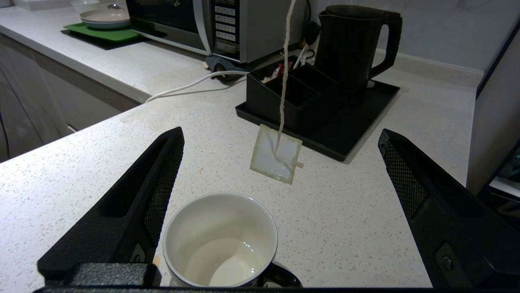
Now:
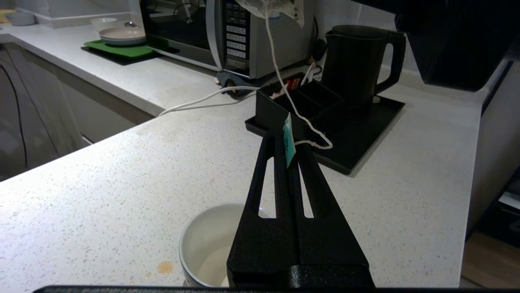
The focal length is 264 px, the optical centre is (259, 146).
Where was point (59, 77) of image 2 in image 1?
[40, 63]
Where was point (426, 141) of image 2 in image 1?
[422, 126]
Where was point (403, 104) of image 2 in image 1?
[398, 88]
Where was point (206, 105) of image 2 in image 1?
[195, 90]
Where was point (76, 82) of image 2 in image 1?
[57, 68]
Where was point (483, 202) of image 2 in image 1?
[475, 186]
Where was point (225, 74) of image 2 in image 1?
[214, 58]
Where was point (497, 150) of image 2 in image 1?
[490, 135]
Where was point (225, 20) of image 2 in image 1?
[213, 1]
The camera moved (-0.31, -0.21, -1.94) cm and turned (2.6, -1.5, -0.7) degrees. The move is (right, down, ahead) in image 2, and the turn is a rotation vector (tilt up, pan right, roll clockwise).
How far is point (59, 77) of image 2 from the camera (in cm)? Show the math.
Match in image 1: (40, 63)
Lens distortion: small
Without the rotation = (40, 63) rotated by (-2.6, 1.5, 0.7) degrees = (55, 75)
Shift in x = 55 - 59 = -4 px, too small to triangulate
Depth by eye ≈ 101.8 cm
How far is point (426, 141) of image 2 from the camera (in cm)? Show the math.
Match in image 1: (422, 126)
Lens distortion: small
Without the rotation = (422, 126) rotated by (-2.6, 1.5, 0.7) degrees = (431, 140)
Shift in x = 431 - 426 = 5 px, too small to triangulate
Depth by eye ≈ 55.3 cm
